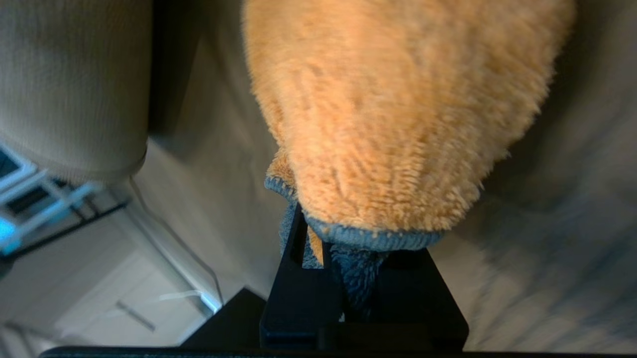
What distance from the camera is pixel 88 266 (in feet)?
5.645

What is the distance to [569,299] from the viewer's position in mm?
125

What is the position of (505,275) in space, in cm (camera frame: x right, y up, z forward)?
(8.2, -4.2, 14.1)

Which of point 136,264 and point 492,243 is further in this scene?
point 136,264

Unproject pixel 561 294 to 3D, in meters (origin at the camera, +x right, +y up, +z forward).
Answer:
(0.096, -0.045, 0.126)

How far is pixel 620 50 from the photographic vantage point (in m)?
0.070

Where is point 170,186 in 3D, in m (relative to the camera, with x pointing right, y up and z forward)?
(-0.258, -0.009, 0.553)

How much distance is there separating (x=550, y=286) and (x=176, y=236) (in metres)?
1.052

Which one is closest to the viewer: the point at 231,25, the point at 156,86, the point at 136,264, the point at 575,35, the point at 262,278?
the point at 575,35

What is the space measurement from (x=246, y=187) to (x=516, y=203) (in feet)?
0.724

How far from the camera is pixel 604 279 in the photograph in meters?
0.109

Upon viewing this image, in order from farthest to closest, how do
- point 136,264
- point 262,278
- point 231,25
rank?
point 136,264
point 262,278
point 231,25

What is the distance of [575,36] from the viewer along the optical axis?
2.98 inches

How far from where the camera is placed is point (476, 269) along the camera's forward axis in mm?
152

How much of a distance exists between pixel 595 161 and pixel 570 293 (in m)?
0.064

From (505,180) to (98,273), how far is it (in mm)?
2157

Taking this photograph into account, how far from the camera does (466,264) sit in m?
0.155

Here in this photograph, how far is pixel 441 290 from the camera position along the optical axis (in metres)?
0.080

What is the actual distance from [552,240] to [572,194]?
2.4 cm

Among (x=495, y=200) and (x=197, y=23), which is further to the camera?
(x=197, y=23)

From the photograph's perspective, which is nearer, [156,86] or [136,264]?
[156,86]

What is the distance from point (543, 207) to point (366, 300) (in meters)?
0.071

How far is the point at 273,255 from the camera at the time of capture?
37.7 centimetres
